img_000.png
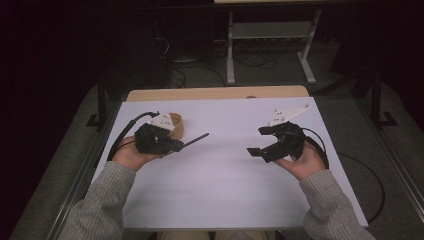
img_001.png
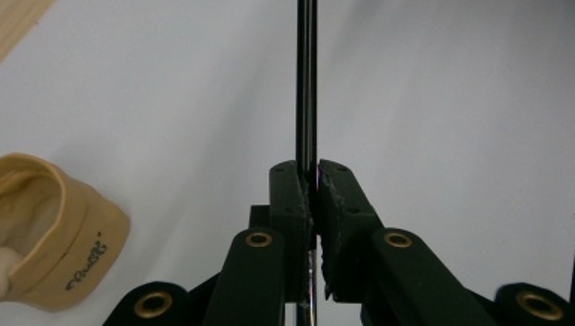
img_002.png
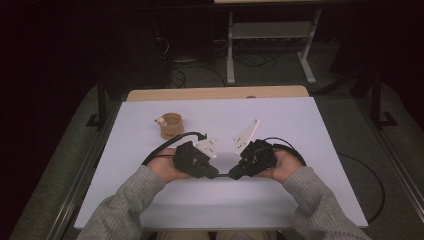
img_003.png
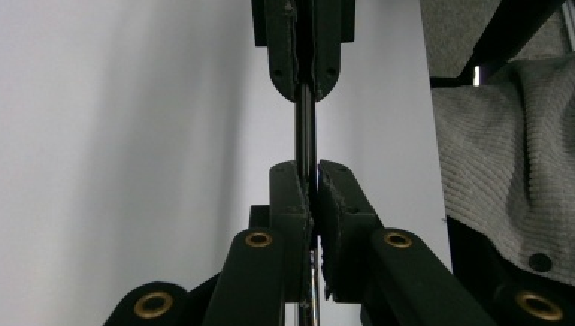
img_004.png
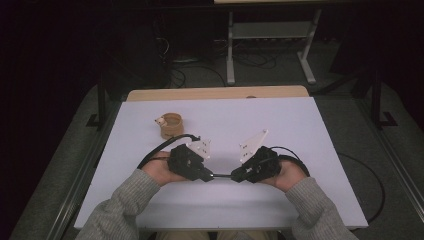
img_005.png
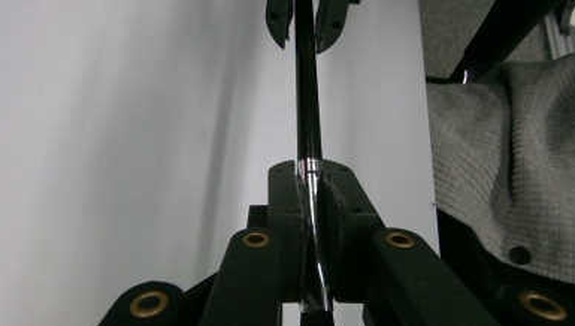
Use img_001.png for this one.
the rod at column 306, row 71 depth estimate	95 millimeters.
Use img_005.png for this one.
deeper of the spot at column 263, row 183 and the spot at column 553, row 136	The spot at column 553, row 136.
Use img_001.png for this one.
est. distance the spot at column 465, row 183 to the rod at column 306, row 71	201 millimeters.
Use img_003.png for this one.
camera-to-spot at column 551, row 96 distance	298 millimeters.
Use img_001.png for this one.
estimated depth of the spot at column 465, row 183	244 millimeters.
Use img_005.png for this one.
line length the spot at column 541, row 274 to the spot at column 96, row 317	317 millimeters.
